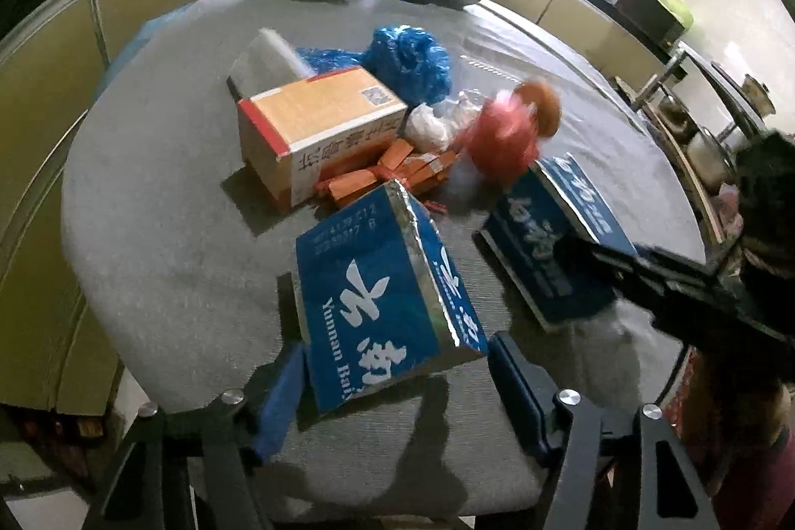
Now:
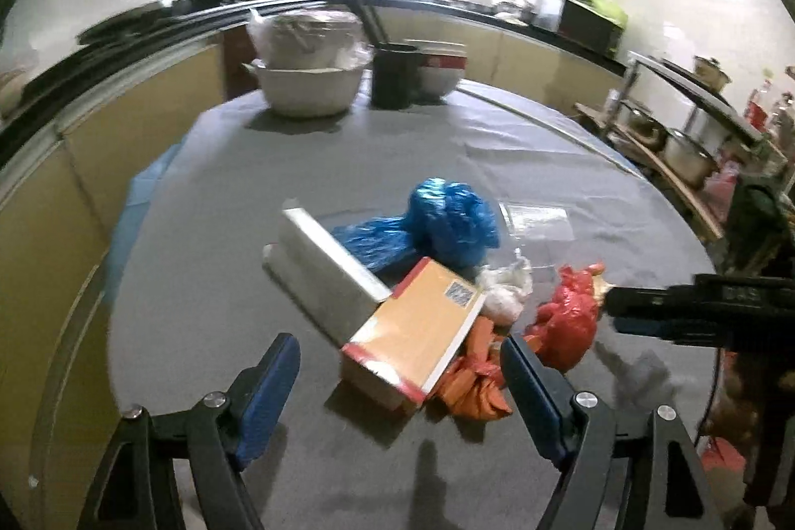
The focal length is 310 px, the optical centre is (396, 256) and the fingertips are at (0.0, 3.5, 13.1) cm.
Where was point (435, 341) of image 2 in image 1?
[326, 117]
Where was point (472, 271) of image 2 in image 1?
[412, 104]
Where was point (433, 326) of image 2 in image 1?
[332, 108]
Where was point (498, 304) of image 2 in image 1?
[425, 124]
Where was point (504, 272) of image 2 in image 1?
[442, 107]
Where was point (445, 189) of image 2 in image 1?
[405, 29]
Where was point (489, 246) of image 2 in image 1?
[437, 89]
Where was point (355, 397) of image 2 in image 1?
[251, 186]
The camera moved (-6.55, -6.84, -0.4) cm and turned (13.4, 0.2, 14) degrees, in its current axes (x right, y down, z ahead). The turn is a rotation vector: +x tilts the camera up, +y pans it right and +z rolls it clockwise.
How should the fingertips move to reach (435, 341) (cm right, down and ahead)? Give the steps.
In image 1: (326, 117)
Lens distortion: too large to triangulate
Depth by eye ≈ 15.6 cm
Right of the camera = (x - centre x) * depth / focal length = (435 - 396) * 15.6 / 310 = 2.0 cm
Down from the camera = (y - centre y) * depth / focal length = (341 - 256) * 15.6 / 310 = 4.3 cm
Offset = (right, down, depth) - fingertips = (2.0, 4.3, 15.6) - (0.0, 3.5, 13.1) = (2.0, 0.8, 2.5) cm
Between the fingers? no
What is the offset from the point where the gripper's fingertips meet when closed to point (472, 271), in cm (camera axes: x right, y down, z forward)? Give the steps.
In image 1: (412, 104)
Lens distortion: small
Corrected for the turn = (412, 104) rotated by (-13.4, -0.2, -14) degrees = (384, 186)
Shift in x = 384 - 472 = -88 px
Pixels from centre = 384 - 396 = -12 px
Depth = (focal length * move right - pixels from centre * move ahead) / shift = (310 * (-6.55) - (-12) * (-0.4)) / (-88) = (-2030.5 - 4.8) / (-88) = -2035.3 / (-88) = 23.1 cm
Right of the camera = (x - centre x) * depth / focal length = (472 - 396) * 23.1 / 310 = 5.7 cm
Down from the camera = (y - centre y) * depth / focal length = (271 - 256) * 23.1 / 310 = 1.1 cm
Offset = (right, down, depth) - fingertips = (5.7, 1.1, 23.1) - (0.0, 3.5, 13.1) = (5.7, -2.4, 10.0) cm
Between the fingers? no
